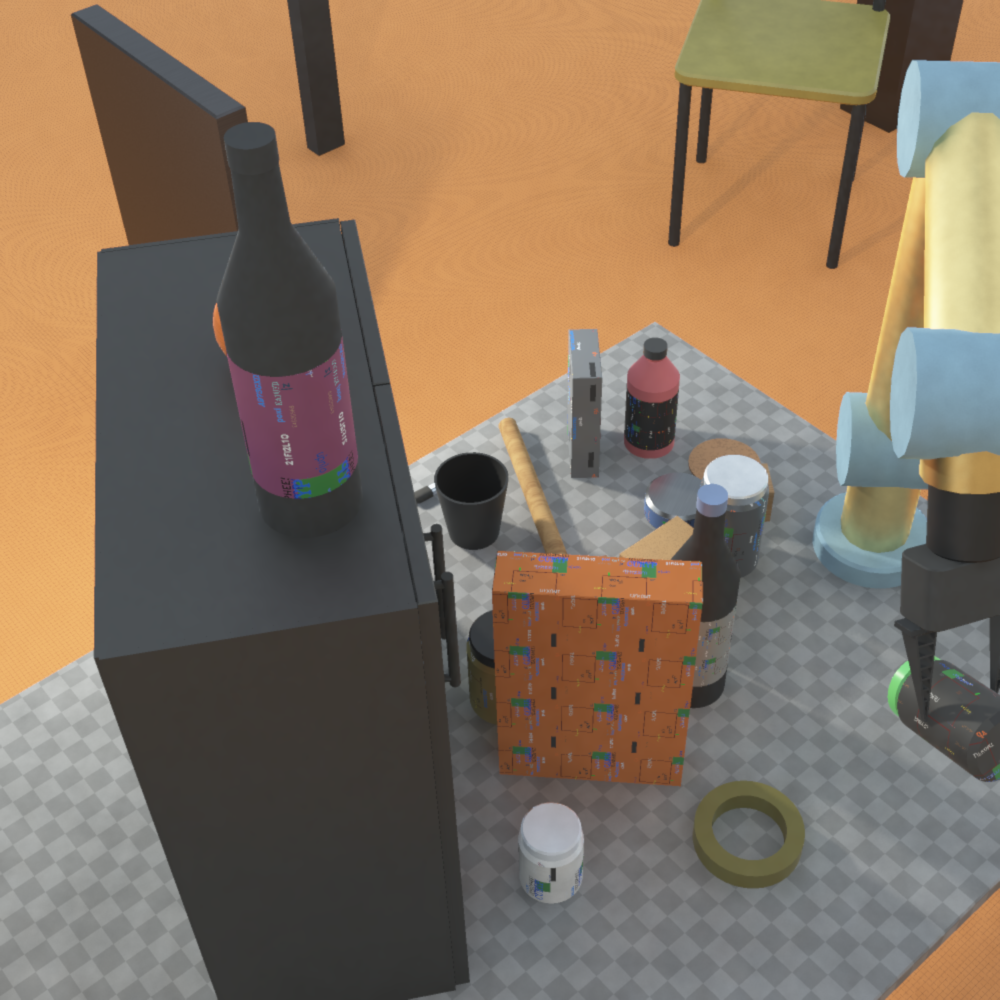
**between the can near <671, 498> and the jar near <953, 717> which is further from camera**
can

**Estimate the distance from the camera to the cup near <472, 486>. Give it in centimetres.**
179

**How far is pixel <986, 192> from where the picture was taken? Give it in centimetres.**
123

**Next: the bottle near <285, 353> or pixel <760, 573>, which is closer to the camera?**
bottle near <285, 353>

**Work out whether pixel <599, 232> or pixel <219, 757> is the more distant one.**
pixel <599, 232>

